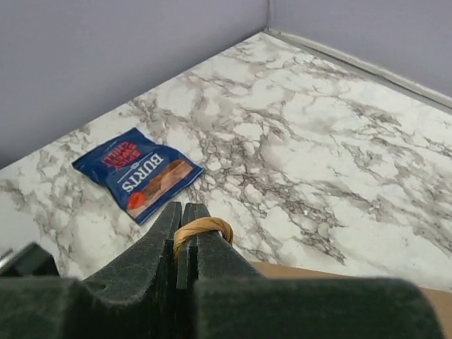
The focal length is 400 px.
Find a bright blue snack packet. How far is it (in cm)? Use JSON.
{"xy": [144, 173], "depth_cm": 63.5}
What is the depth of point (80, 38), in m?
0.743
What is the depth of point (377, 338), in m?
0.031
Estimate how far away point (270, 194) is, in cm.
57.9
